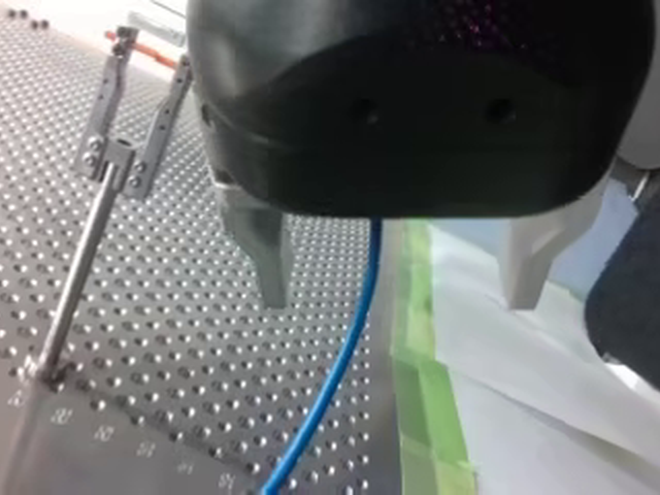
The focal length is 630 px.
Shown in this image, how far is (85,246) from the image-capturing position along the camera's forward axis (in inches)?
10.88

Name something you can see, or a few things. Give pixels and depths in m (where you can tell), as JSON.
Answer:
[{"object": "cable", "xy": [343, 357]}, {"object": "forked clip", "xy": [120, 151], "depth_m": 0.259}]

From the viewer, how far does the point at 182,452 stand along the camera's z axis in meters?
0.296

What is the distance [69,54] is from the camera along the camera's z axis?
78.6 cm

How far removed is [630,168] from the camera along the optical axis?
1337mm

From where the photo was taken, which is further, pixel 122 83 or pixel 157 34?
pixel 157 34

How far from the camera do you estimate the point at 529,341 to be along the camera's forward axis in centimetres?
66.8

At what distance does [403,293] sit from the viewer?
595 millimetres

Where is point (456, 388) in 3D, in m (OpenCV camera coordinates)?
(0.097, 0.108, 0.475)

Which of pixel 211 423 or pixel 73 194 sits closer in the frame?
pixel 211 423

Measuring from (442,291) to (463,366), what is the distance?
0.147 metres

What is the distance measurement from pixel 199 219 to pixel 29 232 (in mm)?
152

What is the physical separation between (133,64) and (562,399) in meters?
0.696

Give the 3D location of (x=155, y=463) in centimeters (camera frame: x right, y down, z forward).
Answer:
(-7.9, 9.8, 28.4)

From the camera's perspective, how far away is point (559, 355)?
2.221ft

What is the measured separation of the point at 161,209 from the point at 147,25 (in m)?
0.901

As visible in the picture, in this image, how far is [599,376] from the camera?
69.9 centimetres

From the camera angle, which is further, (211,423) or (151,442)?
(211,423)
